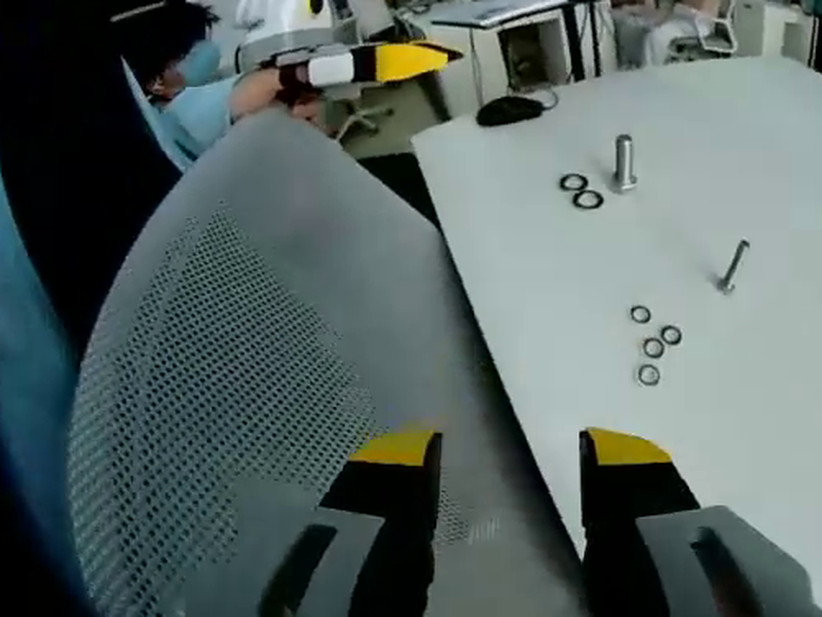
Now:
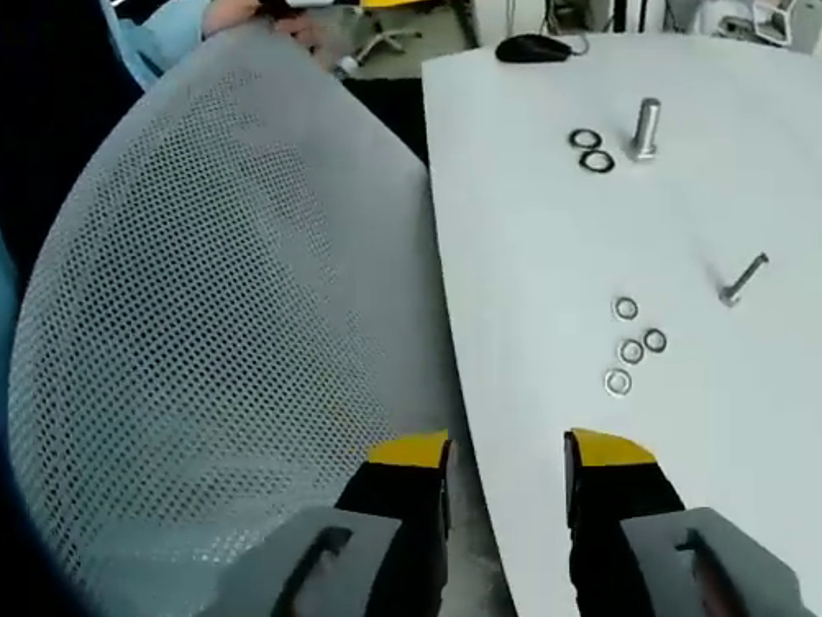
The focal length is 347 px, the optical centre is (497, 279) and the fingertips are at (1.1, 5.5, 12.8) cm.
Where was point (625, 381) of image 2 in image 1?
[654, 373]
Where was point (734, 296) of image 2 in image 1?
[729, 284]
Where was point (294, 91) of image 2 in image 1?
[318, 168]
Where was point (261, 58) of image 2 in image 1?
[287, 139]
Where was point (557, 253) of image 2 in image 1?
[569, 282]
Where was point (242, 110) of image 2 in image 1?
[275, 187]
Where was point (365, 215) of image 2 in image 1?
[398, 273]
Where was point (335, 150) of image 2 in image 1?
[359, 219]
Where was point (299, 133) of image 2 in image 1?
[327, 205]
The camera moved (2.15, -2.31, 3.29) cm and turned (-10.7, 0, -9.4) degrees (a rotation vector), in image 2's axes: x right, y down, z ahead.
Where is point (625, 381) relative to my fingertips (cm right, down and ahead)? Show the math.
In image 1: (654, 373)
Lens distortion: too large to triangulate
Depth by eye ≈ 21.3 cm
Right of the camera ≈ 8.6 cm
Down from the camera ≈ 6.8 cm
Offset = (right, down, depth) - fingertips = (8.6, 6.8, 21.3) - (1.1, 5.5, 12.8) = (7.5, 1.3, 8.5) cm
Is that point where the fingertips would close? no
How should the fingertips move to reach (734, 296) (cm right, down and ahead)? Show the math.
In image 1: (729, 284)
Lens distortion: too large to triangulate
Depth by eye ≈ 21.6 cm
Right of the camera ≈ 17.8 cm
Down from the camera ≈ 1.2 cm
Offset = (right, down, depth) - fingertips = (17.8, 1.2, 21.6) - (1.1, 5.5, 12.8) = (16.7, -4.3, 8.8) cm
Is that point where the fingertips would close? no
